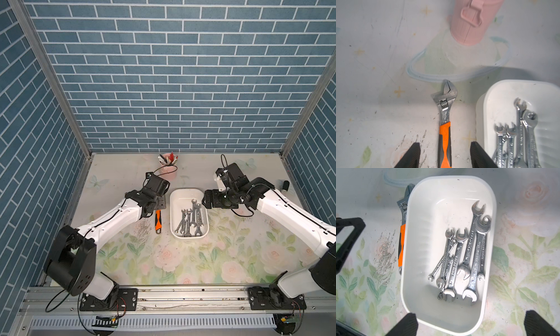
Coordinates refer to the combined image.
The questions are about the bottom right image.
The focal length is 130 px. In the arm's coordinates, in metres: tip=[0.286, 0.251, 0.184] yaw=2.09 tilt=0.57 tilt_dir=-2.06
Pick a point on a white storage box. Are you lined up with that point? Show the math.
White storage box: pixel (440, 191)
Where the gripper would land: (489, 278)
Offset right in the image ≈ -0.108 m
Offset up in the image ≈ 0.149 m
Image right, in the arm's axes = (cos(yaw), sin(yaw)) = (cos(2.09), sin(2.09)) = (-0.496, 0.868)
Image up, in the arm's axes = (-sin(yaw), cos(yaw)) = (-0.868, -0.496)
Move = offset right × image right + offset up × image up = -0.108 × (-0.496, 0.868) + 0.149 × (-0.868, -0.496) = (-0.076, -0.168) m
Goal = tip + move = (0.286, 0.251) + (-0.076, -0.168) = (0.210, 0.083) m
Length of the move = √((-0.076)² + (-0.168)²) = 0.184 m
Lined up (within 0.02 m)? 0.184 ≥ 0.02, so no
